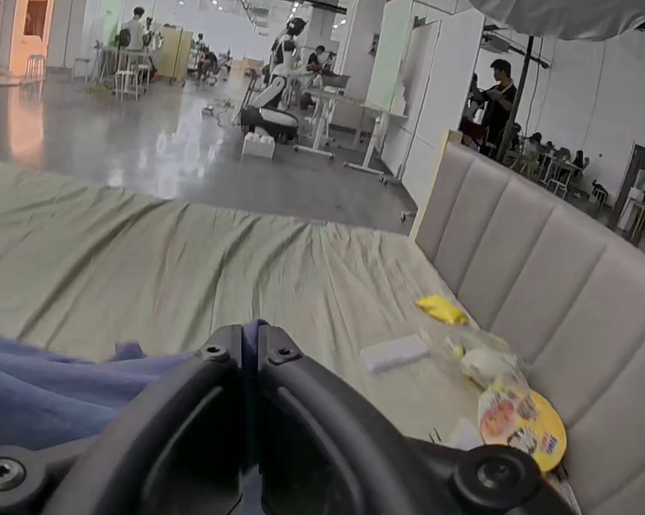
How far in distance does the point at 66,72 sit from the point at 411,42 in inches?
243.06

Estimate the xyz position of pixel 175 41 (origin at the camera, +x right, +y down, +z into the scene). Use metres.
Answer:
(-2.694, -4.057, 5.305)

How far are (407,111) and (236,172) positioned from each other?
201.3 cm

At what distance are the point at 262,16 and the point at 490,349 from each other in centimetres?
703.7

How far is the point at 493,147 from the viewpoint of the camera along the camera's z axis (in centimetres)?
339.0

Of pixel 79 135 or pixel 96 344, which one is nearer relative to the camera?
pixel 96 344

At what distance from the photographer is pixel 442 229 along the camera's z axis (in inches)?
39.39

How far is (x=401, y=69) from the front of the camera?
3360 millimetres

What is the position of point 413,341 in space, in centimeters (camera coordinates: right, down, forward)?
(18.9, 17.6, 70.7)

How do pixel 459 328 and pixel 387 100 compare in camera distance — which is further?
pixel 387 100

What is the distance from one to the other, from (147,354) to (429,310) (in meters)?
0.61

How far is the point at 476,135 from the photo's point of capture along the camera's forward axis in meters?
3.40

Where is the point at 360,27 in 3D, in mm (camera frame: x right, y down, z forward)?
(760, -3622, 4801)

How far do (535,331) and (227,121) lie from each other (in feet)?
14.96

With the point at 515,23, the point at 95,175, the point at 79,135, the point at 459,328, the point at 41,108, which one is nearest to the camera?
the point at 459,328

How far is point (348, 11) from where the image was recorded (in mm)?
4779

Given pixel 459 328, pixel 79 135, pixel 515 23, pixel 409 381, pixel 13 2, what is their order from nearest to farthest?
1. pixel 409 381
2. pixel 459 328
3. pixel 515 23
4. pixel 79 135
5. pixel 13 2

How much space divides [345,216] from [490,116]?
215.9 centimetres

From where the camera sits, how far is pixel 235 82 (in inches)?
232.46

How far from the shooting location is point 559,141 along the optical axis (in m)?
6.36

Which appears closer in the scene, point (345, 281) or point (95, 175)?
point (345, 281)

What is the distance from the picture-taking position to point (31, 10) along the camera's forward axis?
13.135 feet

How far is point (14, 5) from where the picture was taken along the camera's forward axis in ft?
11.90
